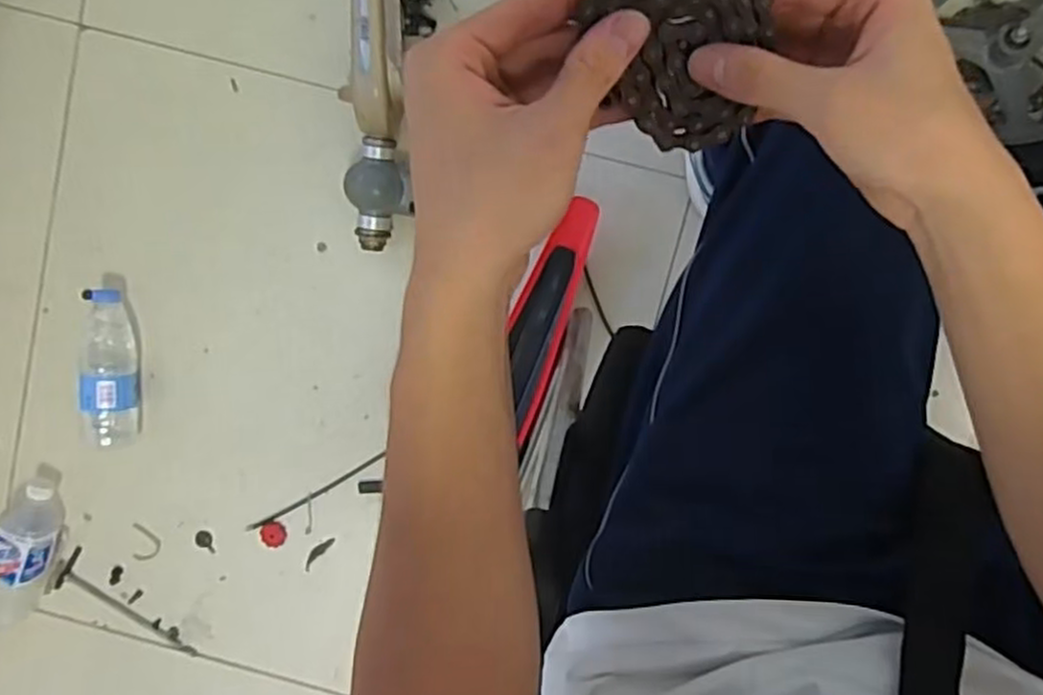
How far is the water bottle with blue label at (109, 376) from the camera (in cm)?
99.6
